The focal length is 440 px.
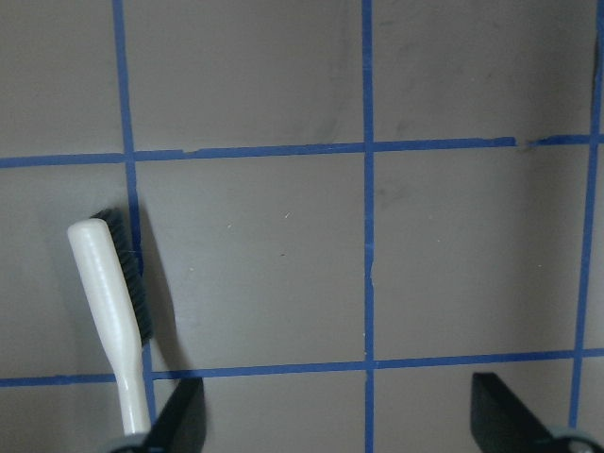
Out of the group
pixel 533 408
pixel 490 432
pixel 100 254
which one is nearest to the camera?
pixel 490 432

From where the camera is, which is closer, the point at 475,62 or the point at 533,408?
the point at 475,62

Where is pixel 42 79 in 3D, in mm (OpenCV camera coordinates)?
(-255, -146, 428)

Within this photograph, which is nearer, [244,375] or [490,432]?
[490,432]

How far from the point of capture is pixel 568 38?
437 mm

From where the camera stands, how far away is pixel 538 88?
17.51 inches

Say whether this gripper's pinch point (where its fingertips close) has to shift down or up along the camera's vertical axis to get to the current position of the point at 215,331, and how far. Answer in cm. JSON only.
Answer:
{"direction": "down", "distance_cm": 5.5}

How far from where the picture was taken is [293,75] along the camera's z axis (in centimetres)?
43.6

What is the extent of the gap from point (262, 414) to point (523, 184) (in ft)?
1.244

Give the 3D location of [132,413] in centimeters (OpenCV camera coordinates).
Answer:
(-16.1, 17.6, 41.3)

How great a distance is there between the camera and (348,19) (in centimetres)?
42.8

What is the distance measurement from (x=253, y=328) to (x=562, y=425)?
0.378 metres

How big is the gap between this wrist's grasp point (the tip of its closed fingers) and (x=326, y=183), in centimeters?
31.2

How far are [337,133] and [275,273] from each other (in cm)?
16.0

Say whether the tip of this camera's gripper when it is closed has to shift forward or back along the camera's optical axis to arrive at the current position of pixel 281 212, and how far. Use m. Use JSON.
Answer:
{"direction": "forward", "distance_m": 0.298}

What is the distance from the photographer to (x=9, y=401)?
0.482 meters

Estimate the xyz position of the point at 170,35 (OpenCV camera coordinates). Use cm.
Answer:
(-12.9, -18.7, 42.5)

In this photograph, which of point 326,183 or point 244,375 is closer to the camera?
point 326,183

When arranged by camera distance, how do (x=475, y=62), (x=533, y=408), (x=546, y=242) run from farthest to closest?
(x=533, y=408) > (x=546, y=242) > (x=475, y=62)

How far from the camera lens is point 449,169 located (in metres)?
0.456

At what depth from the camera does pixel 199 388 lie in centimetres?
14.1

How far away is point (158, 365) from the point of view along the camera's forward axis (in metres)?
0.481

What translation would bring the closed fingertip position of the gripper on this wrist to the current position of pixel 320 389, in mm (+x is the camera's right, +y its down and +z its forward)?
(7, 123, 331)

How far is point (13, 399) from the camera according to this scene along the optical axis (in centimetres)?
48.1

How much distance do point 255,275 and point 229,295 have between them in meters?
0.036

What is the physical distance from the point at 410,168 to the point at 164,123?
0.254 meters

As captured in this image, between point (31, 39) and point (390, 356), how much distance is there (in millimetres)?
490
